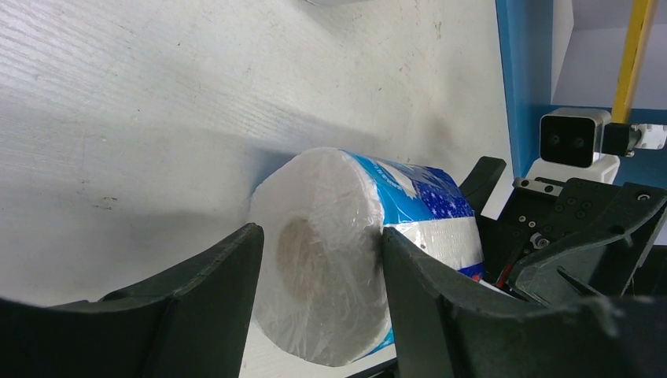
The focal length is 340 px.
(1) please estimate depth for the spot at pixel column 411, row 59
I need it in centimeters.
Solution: 30.1 centimeters
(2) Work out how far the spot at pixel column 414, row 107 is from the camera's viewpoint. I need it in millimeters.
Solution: 324 millimeters
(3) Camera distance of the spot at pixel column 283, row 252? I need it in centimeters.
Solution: 16.2 centimeters
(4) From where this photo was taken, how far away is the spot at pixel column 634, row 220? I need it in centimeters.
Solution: 20.1 centimeters
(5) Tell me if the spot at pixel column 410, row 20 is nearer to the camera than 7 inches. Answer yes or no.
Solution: no
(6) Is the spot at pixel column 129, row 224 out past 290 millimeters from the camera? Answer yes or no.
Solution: no
